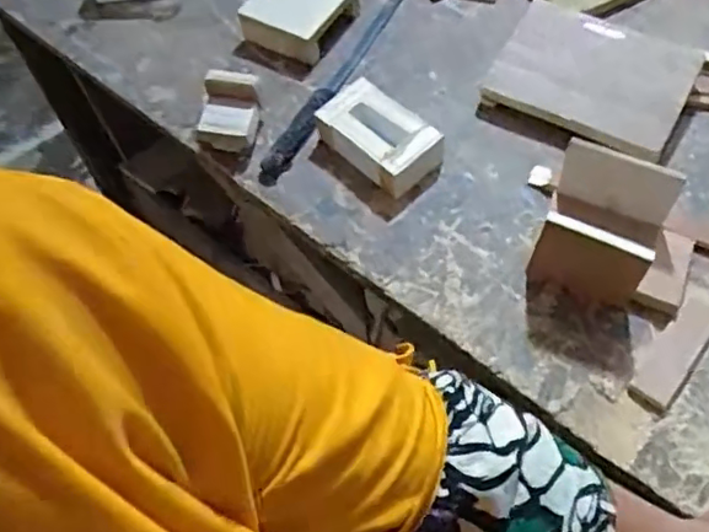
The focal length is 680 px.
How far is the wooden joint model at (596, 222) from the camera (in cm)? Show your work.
Edges: (629, 155), (580, 299)
True span ≈ 12.3 cm
Apparent span = √((629 − 580)² + (299 − 155)²) = 152 px
Depth = focal length × true span ÷ apparent span = 680 × 12.3 ÷ 152 = 55.0 cm
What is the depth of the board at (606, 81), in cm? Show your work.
Edges: (502, 46), (683, 109)
True span ≈ 18.5 cm
Apparent span = √((683 − 502)² + (109 − 46)²) = 192 px
Depth = focal length × true span ÷ apparent span = 680 × 18.5 ÷ 192 = 65.5 cm
